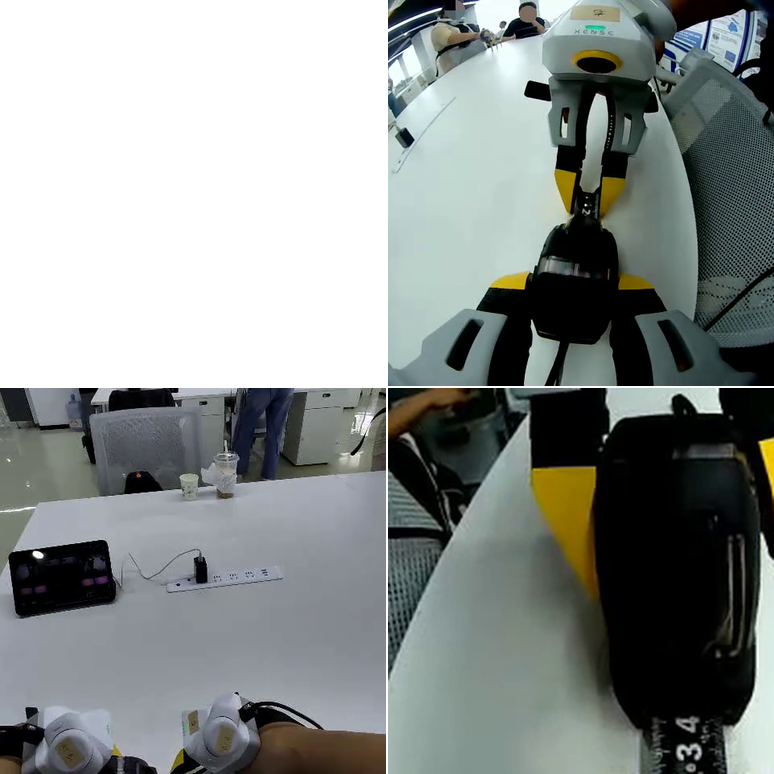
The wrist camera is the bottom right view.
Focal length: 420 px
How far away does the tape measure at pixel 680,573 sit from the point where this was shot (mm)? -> Approx. 102 mm
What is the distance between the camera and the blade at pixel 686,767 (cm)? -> Approx. 11.5 cm
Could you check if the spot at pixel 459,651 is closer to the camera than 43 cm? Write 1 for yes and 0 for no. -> 1
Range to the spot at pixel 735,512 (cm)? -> Approx. 9.5 cm
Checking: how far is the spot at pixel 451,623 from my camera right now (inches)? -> Approx. 7.8 in
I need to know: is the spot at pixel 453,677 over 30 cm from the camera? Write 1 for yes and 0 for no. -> 0
